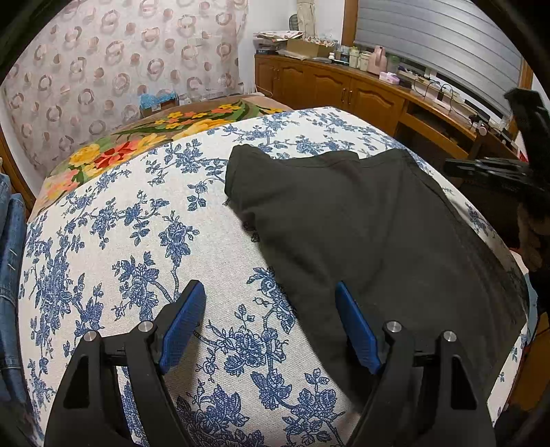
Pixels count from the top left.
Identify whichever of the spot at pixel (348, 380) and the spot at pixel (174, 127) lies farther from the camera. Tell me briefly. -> Farther: the spot at pixel (174, 127)
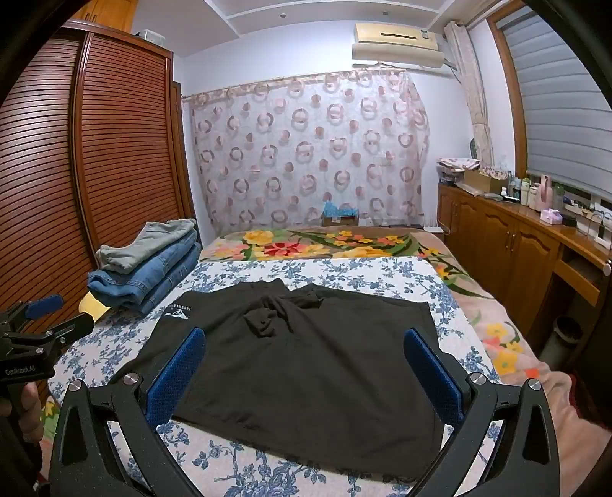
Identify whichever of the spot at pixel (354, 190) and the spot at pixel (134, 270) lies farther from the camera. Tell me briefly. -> Farther: the spot at pixel (354, 190)
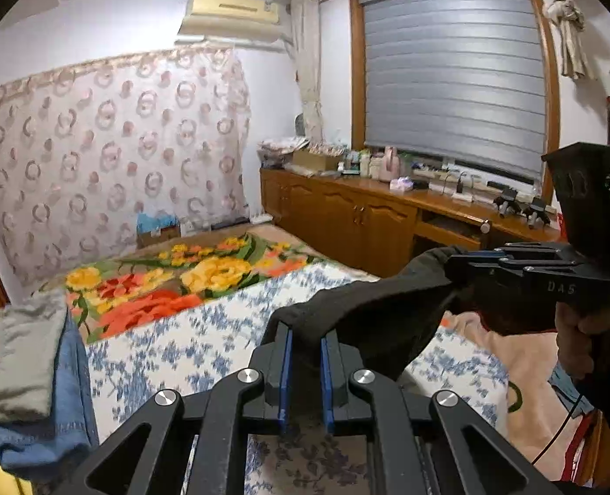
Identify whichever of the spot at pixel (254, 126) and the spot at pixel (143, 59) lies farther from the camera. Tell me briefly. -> Farther: the spot at pixel (254, 126)
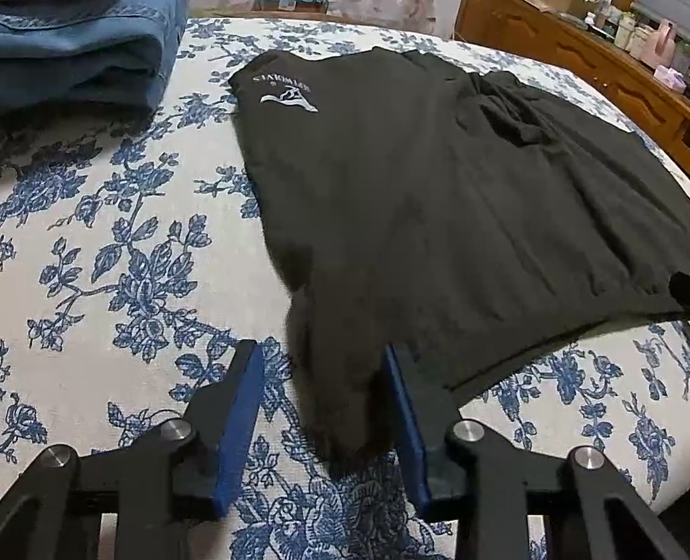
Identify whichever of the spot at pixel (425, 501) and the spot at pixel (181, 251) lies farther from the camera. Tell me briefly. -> Farther: the spot at pixel (181, 251)
